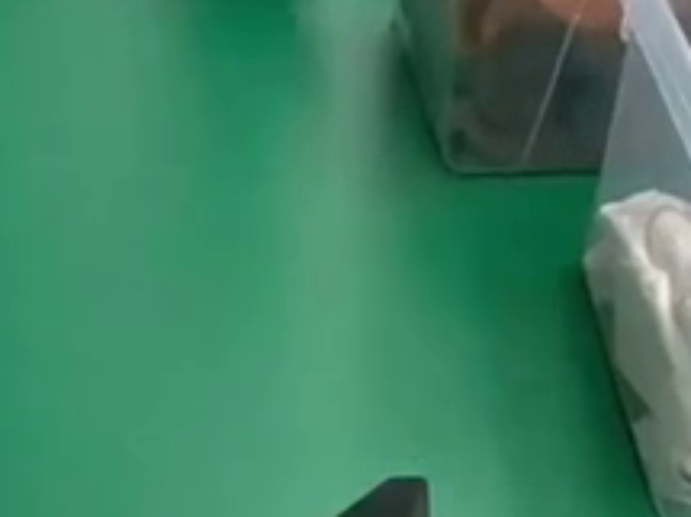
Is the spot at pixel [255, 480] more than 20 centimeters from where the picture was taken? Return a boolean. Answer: True
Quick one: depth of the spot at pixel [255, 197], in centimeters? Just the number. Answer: 42.3
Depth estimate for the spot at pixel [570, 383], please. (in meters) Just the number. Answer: 0.363
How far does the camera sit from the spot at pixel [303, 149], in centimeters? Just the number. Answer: 44.8
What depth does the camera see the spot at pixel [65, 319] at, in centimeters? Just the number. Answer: 36.8
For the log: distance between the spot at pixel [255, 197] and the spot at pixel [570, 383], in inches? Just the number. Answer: 5.7
